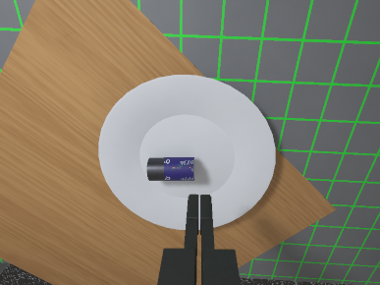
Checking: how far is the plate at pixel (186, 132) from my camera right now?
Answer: 24.4 centimetres
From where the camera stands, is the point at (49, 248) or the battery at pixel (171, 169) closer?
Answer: the battery at pixel (171, 169)
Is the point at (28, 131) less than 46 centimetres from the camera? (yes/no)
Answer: yes
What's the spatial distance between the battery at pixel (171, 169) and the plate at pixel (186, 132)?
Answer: 4.3 centimetres
